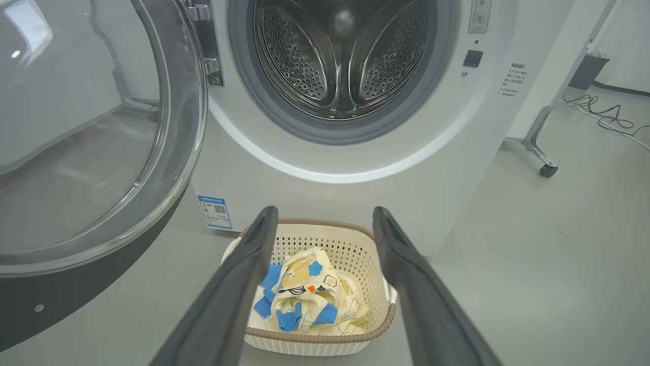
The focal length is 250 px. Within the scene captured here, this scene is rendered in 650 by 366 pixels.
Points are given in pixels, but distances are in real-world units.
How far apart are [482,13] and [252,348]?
631mm

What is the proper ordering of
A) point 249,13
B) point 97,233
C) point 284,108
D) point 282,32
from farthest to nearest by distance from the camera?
point 282,32 > point 284,108 > point 249,13 > point 97,233

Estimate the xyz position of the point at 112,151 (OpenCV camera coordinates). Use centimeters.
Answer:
(-22.0, -2.7, 25.5)

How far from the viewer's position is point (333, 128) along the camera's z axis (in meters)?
0.444

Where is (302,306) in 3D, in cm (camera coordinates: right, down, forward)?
(-3.4, 22.0, 42.1)

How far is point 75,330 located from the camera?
44.2 centimetres

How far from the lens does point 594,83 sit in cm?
228.1

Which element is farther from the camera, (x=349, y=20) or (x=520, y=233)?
(x=520, y=233)

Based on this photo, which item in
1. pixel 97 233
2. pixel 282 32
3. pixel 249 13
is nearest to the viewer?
pixel 97 233

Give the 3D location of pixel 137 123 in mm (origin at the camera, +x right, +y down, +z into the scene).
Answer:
(-205, -60, 272)

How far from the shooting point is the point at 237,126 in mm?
451

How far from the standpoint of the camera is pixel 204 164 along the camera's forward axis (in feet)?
1.628

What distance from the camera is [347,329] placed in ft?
1.426

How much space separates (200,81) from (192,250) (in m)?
0.463

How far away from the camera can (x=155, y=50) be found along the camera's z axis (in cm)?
26.0

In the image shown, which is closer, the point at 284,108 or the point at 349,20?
the point at 284,108

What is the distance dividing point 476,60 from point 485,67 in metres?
0.017

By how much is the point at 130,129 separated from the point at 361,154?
34.3 cm

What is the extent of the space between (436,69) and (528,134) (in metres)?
0.994

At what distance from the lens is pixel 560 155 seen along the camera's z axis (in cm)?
111.2

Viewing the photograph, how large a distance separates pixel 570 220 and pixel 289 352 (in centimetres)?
93.6

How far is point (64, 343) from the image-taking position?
42.4 cm

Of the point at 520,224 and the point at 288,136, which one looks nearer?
the point at 288,136
